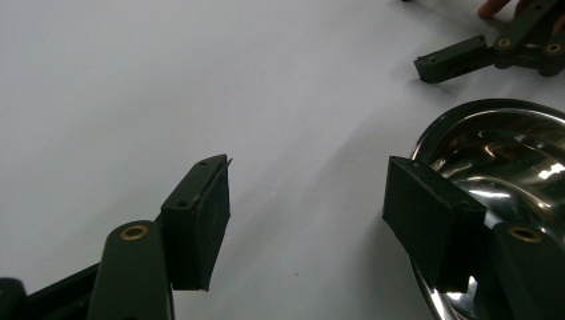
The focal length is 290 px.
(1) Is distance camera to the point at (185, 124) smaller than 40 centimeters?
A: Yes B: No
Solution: A
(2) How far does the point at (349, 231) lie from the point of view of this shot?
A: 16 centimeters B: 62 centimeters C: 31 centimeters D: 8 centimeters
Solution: A
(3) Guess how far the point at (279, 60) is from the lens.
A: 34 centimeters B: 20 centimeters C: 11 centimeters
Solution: B
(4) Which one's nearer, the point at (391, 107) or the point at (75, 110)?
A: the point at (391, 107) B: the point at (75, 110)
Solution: B
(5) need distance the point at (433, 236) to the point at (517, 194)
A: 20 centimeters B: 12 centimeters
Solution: B
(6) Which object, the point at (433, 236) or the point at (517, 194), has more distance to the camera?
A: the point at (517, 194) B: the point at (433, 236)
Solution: A
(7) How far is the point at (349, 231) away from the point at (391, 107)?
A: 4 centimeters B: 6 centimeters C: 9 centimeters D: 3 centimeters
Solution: C
